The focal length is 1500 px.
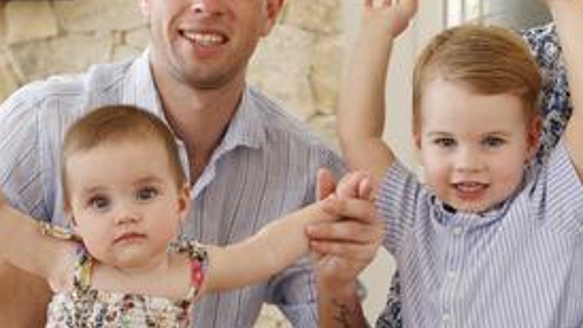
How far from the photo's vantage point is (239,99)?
2.03 meters

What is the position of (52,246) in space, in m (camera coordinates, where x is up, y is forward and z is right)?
(-0.09, 1.70, -0.27)

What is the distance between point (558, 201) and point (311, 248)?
0.28m

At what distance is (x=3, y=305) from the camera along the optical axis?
1.85 m

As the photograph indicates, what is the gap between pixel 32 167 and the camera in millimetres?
1941

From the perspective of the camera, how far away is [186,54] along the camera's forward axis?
6.33 ft

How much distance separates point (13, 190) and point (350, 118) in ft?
1.47

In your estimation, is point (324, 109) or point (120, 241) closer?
point (120, 241)

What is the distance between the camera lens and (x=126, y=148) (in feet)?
5.38

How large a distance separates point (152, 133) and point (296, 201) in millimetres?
398

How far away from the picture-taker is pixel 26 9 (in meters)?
4.32

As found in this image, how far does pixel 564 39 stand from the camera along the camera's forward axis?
1.64 metres

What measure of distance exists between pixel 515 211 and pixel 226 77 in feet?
1.51

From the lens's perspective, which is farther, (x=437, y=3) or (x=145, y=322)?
(x=437, y=3)

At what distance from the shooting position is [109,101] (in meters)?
2.02

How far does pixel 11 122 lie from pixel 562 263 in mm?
748

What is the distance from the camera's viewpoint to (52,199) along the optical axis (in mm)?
1943

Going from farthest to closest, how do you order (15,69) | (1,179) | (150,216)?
(15,69) → (1,179) → (150,216)

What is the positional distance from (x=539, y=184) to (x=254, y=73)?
266cm

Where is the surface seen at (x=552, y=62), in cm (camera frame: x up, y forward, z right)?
(12, 181, 31)

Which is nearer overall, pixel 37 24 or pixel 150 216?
pixel 150 216

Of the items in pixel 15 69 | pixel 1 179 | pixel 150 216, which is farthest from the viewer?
pixel 15 69

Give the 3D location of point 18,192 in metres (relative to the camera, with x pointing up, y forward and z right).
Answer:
(-0.04, 1.93, -0.35)
